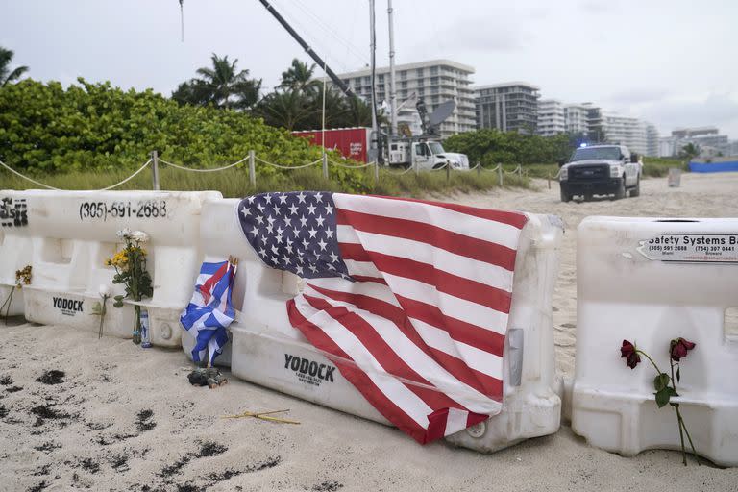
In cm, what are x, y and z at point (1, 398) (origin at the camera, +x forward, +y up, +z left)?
(390, -91, 220)

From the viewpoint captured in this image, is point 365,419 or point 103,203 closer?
point 365,419

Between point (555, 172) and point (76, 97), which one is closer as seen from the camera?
point (76, 97)

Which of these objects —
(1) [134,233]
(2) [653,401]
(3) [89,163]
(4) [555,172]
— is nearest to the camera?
(2) [653,401]

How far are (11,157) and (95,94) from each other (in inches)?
117

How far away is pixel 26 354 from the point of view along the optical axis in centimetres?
473

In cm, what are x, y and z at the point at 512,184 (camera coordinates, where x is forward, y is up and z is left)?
(2588, 243, -571)

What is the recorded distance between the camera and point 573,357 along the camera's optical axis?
14.3 ft

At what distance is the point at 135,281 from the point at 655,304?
11.9ft

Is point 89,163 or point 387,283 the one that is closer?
point 387,283

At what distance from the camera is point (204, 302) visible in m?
4.41

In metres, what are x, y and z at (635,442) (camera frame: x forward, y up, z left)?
(3.11, -0.94, -1.27)

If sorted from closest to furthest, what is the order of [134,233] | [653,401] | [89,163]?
[653,401], [134,233], [89,163]

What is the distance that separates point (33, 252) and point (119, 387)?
2.33 m

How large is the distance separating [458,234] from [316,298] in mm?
1035

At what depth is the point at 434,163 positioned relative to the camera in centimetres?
2939

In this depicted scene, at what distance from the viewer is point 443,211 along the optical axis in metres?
3.34

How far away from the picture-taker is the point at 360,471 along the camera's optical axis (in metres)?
2.96

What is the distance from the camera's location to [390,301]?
3.61 m

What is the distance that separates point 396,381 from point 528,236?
1012mm

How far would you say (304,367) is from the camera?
12.5 feet

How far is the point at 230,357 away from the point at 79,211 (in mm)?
2042

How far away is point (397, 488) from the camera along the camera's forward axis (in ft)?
9.22
